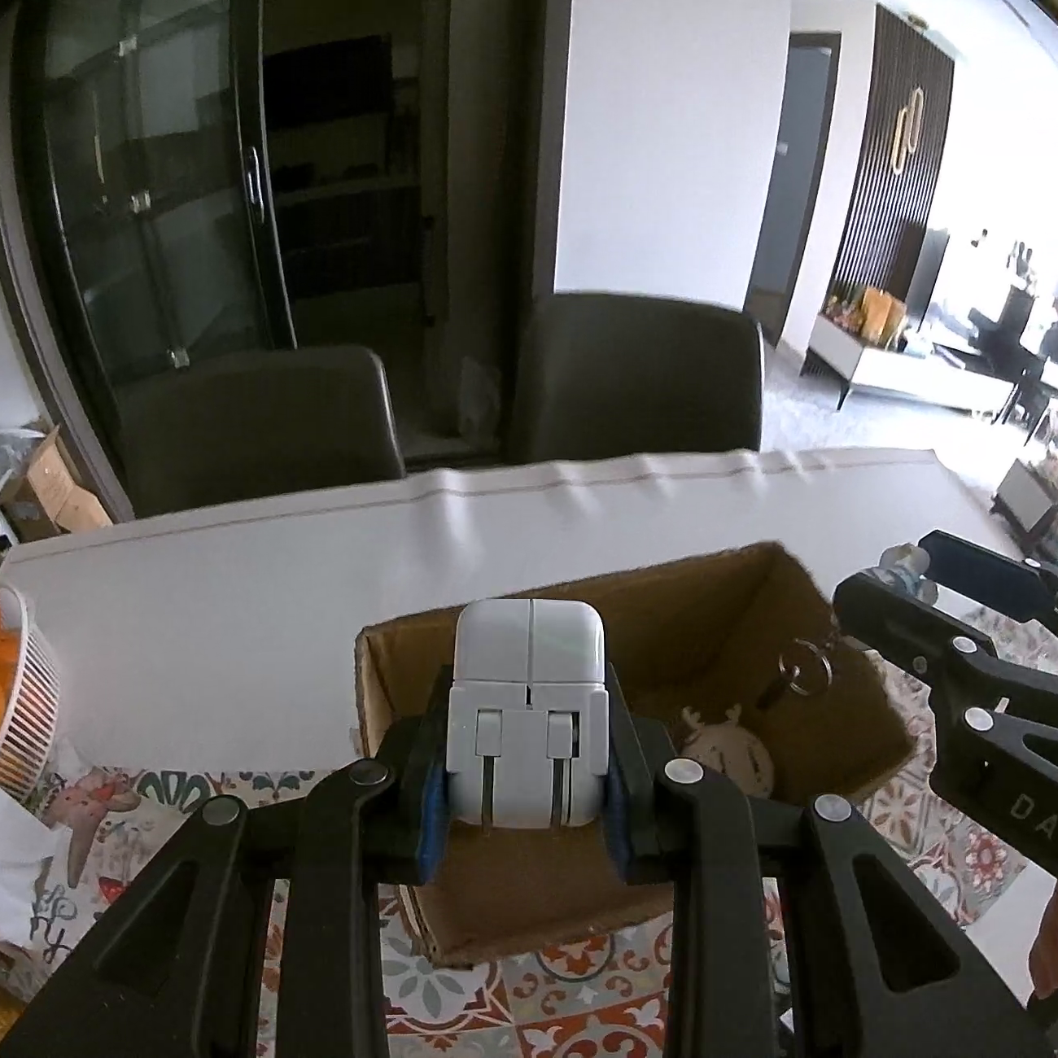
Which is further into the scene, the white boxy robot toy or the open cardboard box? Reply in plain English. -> The open cardboard box is further away.
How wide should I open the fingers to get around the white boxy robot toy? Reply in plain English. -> 29 mm, roughly.
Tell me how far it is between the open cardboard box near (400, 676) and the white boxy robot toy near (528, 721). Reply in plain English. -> 174 mm or so.
